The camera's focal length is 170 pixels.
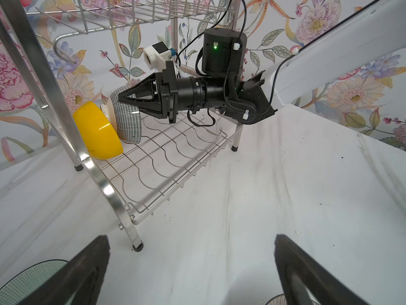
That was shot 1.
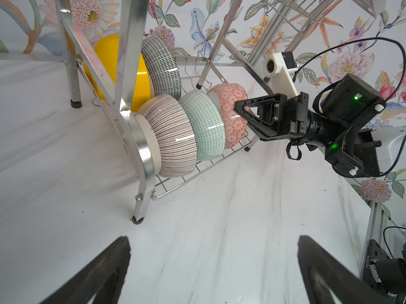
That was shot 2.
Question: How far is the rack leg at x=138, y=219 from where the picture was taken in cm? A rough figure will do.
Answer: About 26 cm.

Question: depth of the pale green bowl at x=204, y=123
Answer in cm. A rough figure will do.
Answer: About 24 cm.

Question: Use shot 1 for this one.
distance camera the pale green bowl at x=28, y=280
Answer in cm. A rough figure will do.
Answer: About 20 cm.

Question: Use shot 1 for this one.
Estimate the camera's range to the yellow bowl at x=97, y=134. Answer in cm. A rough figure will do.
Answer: About 28 cm.

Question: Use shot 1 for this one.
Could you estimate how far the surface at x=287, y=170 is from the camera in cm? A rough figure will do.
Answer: About 44 cm.

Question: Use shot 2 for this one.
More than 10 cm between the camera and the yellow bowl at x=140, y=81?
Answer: Yes.

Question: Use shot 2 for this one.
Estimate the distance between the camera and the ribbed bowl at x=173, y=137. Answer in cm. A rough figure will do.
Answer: About 21 cm.

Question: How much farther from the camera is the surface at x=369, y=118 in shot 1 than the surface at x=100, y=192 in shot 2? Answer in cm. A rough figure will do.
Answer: 33 cm.

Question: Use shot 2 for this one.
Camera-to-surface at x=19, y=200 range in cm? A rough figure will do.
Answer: About 23 cm.

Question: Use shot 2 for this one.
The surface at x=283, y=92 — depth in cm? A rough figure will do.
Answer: About 30 cm.

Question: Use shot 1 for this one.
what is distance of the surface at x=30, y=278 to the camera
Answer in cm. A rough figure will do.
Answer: About 20 cm.

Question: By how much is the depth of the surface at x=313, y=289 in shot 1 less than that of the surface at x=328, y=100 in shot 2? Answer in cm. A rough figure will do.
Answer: 21 cm.

